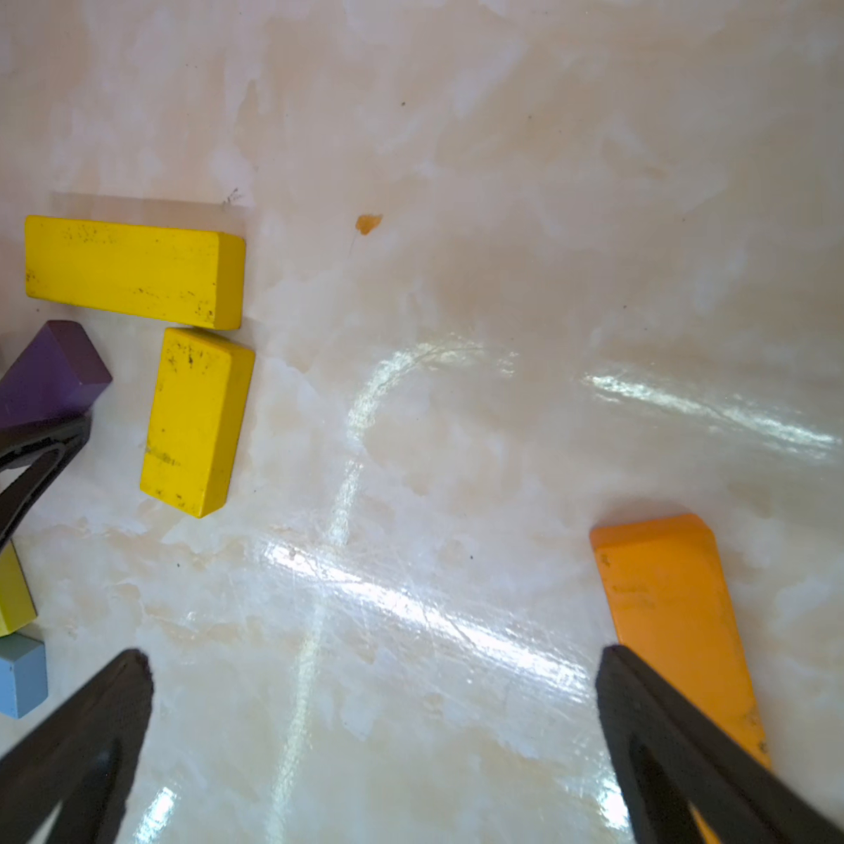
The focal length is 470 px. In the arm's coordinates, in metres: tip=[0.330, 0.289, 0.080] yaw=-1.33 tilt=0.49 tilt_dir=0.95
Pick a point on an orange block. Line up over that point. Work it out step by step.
Orange block: pixel (669, 607)
Going straight down, the gripper lands at: (434, 554)
Gap right in the picture ≈ 0.065 m
Gap up in the picture ≈ 0.001 m
Picture right, in the arm's axes = (cos(yaw), sin(yaw)) = (cos(-1.33), sin(-1.33)) = (0.238, -0.971)
Picture up, in the arm's axes = (-sin(yaw), cos(yaw)) = (0.971, 0.238)
Move = gap right × picture right + gap up × picture up = 0.065 × (0.238, -0.971) + 0.001 × (0.971, 0.238) = (0.016, -0.063) m
Target = tip + move = (0.330, 0.289) + (0.016, -0.063) = (0.346, 0.226) m
Length of the move = √(0.016² + (-0.063)²) = 0.065 m
Already lined up (within 0.02 m)? 0.065 ≥ 0.02, so no
